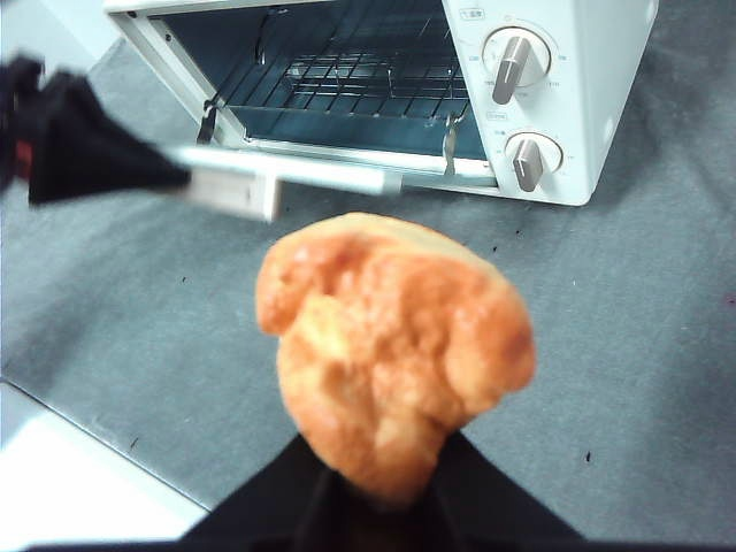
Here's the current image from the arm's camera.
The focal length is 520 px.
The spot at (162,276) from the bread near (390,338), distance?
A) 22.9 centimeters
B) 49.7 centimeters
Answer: B
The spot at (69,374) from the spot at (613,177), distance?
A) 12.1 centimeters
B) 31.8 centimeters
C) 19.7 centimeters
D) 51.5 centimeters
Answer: D
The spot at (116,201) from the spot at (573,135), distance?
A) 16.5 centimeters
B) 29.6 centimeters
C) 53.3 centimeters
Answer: C
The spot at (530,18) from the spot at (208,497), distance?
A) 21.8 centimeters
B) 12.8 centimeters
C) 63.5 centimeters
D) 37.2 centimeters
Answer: D
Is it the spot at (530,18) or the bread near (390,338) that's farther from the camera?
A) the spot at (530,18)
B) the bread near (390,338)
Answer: A
